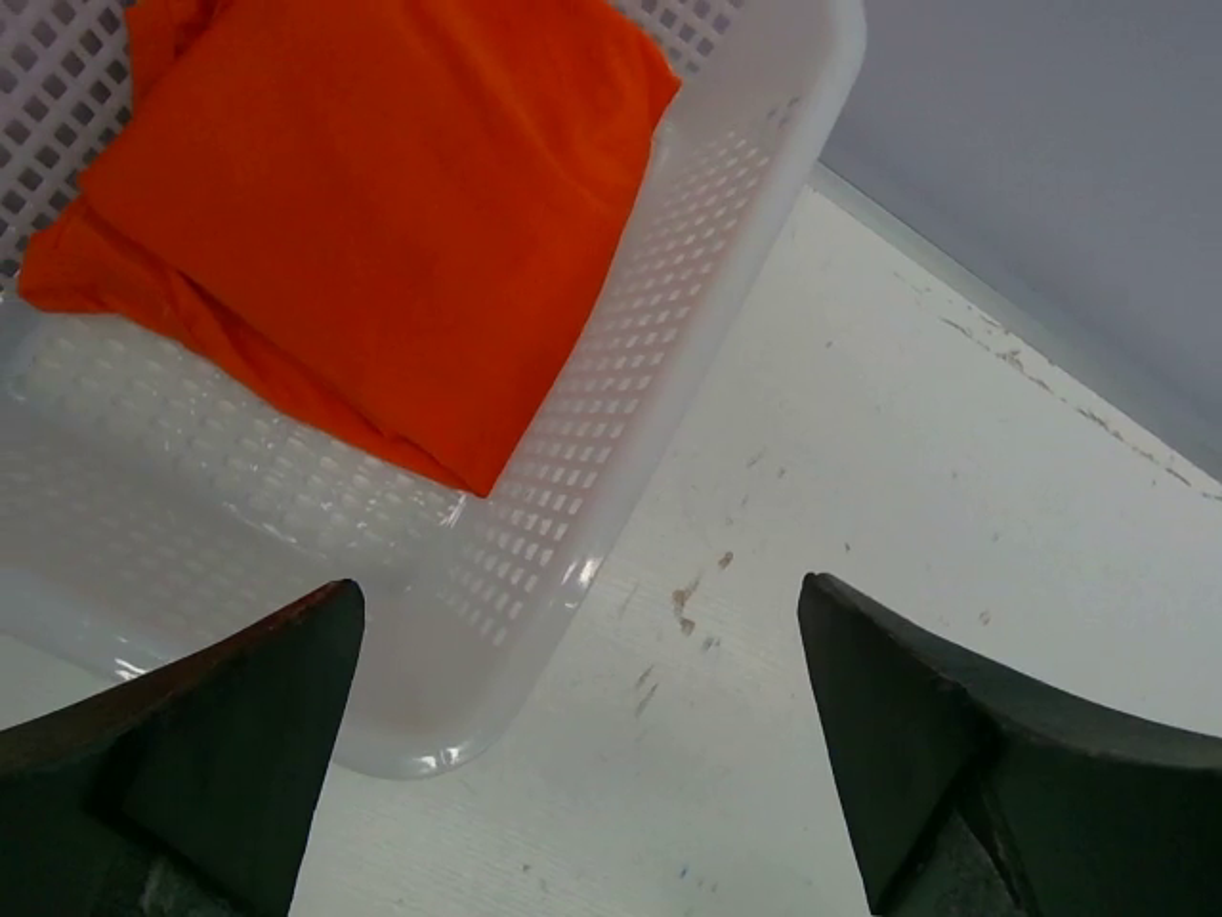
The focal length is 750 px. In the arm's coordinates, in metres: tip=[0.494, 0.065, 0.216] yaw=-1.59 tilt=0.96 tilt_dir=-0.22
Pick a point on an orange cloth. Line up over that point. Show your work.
Orange cloth: at (363, 199)
Spot straight below the gripper: (494, 561)
Gap right in the image: about -0.053 m
Gap up in the image: about 0.147 m
Image right, in the arm's axes = (cos(yaw), sin(yaw)) = (cos(-1.59), sin(-1.59)) = (-0.019, -1.000)
Image up, in the arm's axes = (-sin(yaw), cos(yaw)) = (1.000, -0.019)
Move = gap right * image right + gap up * image up = -0.053 * (-0.019, -1.000) + 0.147 * (1.000, -0.019) = (0.148, 0.050) m
Goal = tip + move = (0.494, 0.065) + (0.148, 0.050) = (0.642, 0.115) m
Distance to move = sqrt(0.148^2 + 0.050^2) = 0.156 m
Lined up already (within 0.02 m)? 0.156 >= 0.02, so no
